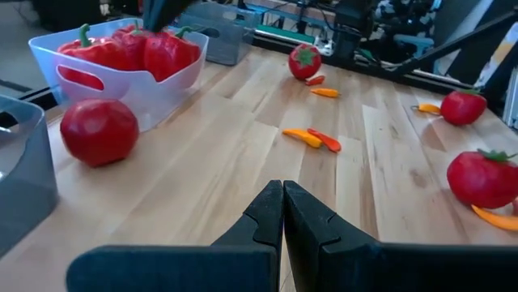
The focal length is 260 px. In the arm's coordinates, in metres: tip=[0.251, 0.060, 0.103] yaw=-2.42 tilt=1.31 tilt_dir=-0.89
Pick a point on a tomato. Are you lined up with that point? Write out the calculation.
Tomato: at (99, 125)
Where the gripper would land if it went straight down: below the image
Error right in the image: about -0.148 m
Error up in the image: about 0.124 m
Image right, in the arm's axes = (cos(yaw), sin(yaw)) = (cos(-2.42), sin(-2.42)) = (-0.751, -0.661)
Image up, in the arm's axes = (-sin(yaw), cos(yaw)) = (0.661, -0.751)
Move = error right * image right + error up * image up = -0.148 * (-0.751, -0.661) + 0.124 * (0.661, -0.751) = (0.193, 0.005) m
Goal = tip + move = (0.251, 0.060) + (0.193, 0.005) = (0.444, 0.065) m
Distance to move = sqrt(0.193^2 + 0.005^2) = 0.193 m
Lined up (within 0.02 m)? 0.193 >= 0.02, so no
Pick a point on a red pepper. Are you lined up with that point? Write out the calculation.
Red pepper: at (171, 53)
Where the gripper would land if it went straight down: below the image
Error right in the image: about -0.125 m
Error up in the image: about 0.277 m
Image right, in the arm's axes = (cos(yaw), sin(yaw)) = (cos(-2.42), sin(-2.42)) = (-0.751, -0.661)
Image up, in the arm's axes = (-sin(yaw), cos(yaw)) = (0.661, -0.751)
Move = error right * image right + error up * image up = -0.125 * (-0.751, -0.661) + 0.277 * (0.661, -0.751) = (0.277, -0.125) m
Goal = tip + move = (0.251, 0.060) + (0.277, -0.125) = (0.528, -0.065) m
Distance to move = sqrt(0.277^2 + (-0.125)^2) = 0.304 m
Lined up (within 0.02 m)? 0.304 >= 0.02, so no
